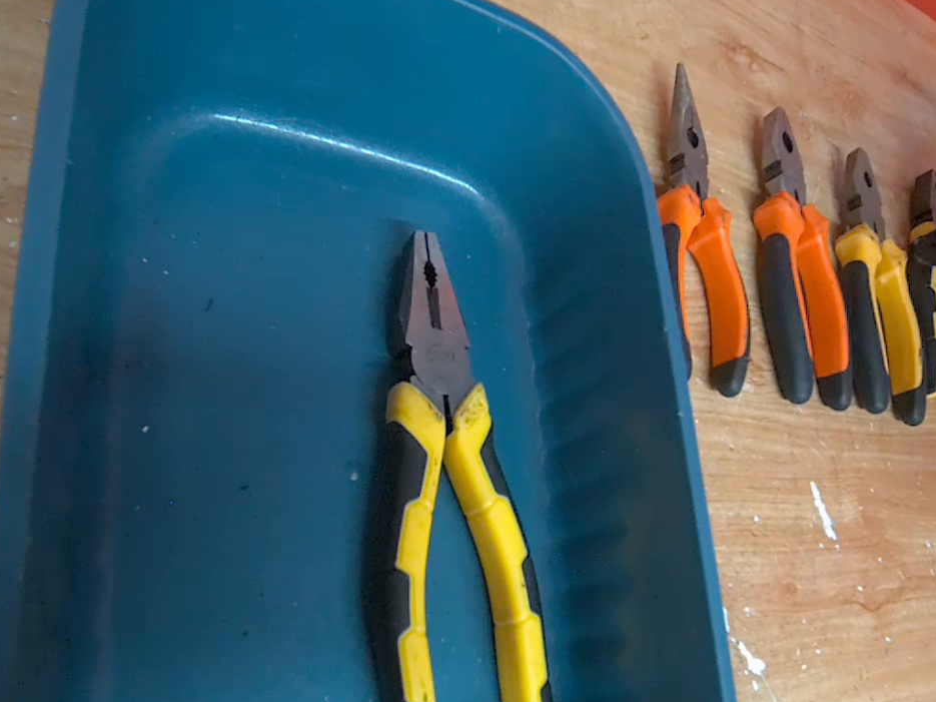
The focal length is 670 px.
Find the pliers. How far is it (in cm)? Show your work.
Location: (693, 217)
Edge pixels: (674, 84), (726, 395)
Size in the image = sqrt((726 - 674)^2 + (395 - 84)^2) = 315 px
Physical size ≈ 15.2 cm
Depth = focal length * physical size / size in the image = 670 * 15.2 / 315 = 32.3 cm
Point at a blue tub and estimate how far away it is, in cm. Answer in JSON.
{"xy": [292, 100], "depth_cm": 21.7}
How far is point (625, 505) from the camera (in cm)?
21.5
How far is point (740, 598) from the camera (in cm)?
28.4
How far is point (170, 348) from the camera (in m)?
0.19
